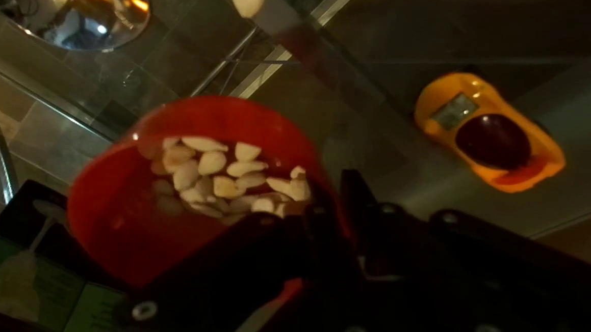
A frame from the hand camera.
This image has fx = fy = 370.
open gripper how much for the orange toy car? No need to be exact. roughly 29 mm
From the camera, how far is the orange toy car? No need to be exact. roughly 151 mm
